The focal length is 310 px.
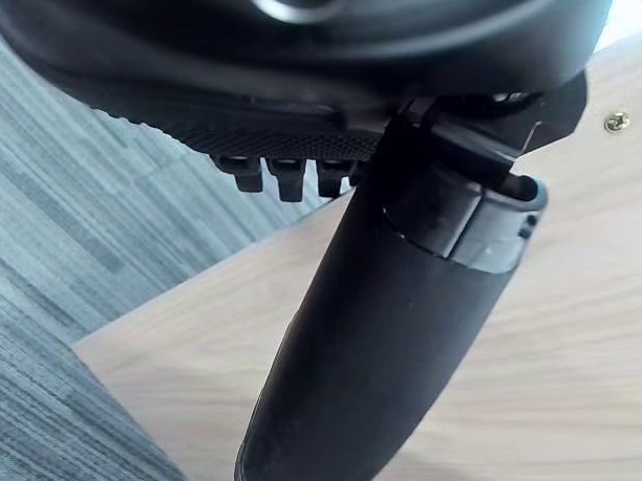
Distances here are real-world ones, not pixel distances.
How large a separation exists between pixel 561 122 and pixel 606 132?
11.1 centimetres

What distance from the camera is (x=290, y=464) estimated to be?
2.54 inches

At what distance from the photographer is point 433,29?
38 millimetres

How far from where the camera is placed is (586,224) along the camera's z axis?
0.477ft

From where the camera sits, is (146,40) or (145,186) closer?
(146,40)

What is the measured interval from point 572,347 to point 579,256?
2.23 inches

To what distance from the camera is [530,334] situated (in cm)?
17.7

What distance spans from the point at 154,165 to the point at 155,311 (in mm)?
553

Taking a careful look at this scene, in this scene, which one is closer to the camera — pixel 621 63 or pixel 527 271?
pixel 621 63

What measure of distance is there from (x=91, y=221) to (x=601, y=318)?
82.2cm

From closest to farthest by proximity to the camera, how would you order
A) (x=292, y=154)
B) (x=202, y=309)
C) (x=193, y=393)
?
1. (x=292, y=154)
2. (x=202, y=309)
3. (x=193, y=393)

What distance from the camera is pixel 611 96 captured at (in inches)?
4.95

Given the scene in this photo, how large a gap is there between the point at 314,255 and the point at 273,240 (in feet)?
0.13

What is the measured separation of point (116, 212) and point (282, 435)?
0.80 meters

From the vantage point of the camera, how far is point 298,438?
2.42 inches

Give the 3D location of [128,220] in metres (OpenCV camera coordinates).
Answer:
(-0.432, -0.043, 0.732)

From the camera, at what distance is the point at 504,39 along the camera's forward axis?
3.8 centimetres

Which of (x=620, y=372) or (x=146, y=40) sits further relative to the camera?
(x=620, y=372)

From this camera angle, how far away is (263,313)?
0.29m

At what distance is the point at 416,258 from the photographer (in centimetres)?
4.9

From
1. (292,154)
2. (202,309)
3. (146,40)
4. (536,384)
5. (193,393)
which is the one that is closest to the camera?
(146,40)

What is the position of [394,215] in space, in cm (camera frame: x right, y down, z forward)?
(1.2, -0.4, 5.0)

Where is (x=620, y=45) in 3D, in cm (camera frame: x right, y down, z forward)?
(11.8, -7.7, 11.9)
